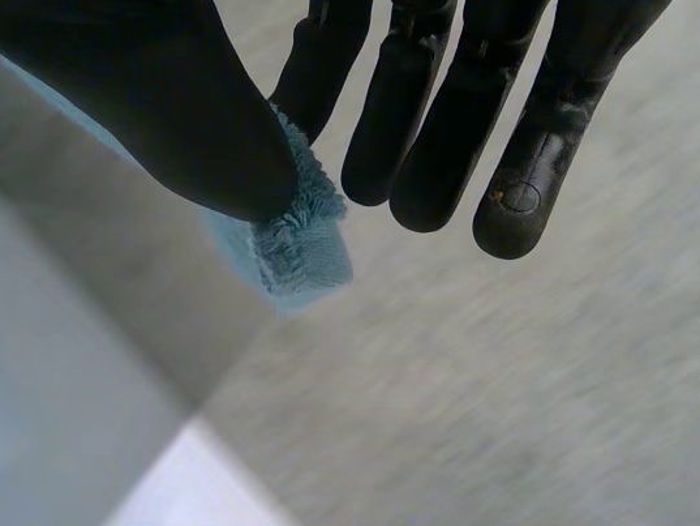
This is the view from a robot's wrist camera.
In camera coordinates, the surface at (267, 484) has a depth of 644 millimeters.
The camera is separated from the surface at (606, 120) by 596 millimeters.
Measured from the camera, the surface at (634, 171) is 600 millimeters away.
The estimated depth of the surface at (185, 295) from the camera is 625 millimeters.
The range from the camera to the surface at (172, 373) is 634 millimeters.
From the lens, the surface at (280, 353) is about 629 millimeters away.
